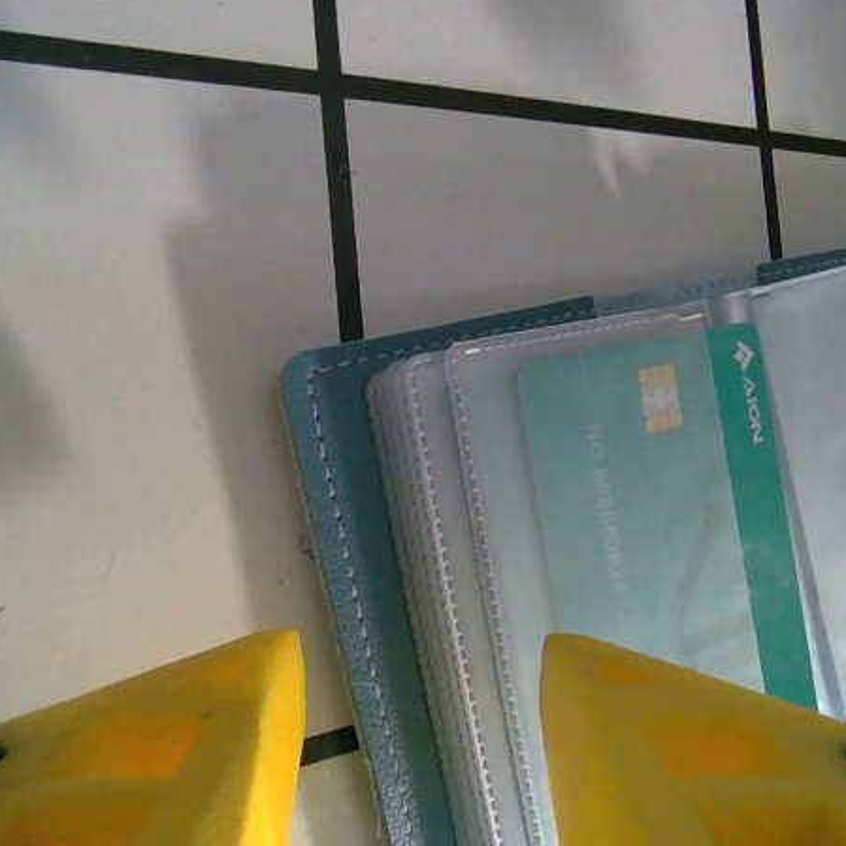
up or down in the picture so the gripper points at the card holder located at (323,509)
Up.
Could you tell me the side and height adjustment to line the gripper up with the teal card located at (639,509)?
Right 37 mm, up 0 mm.
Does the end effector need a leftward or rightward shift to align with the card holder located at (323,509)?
Left.
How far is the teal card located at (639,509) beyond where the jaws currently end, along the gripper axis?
~35 mm.
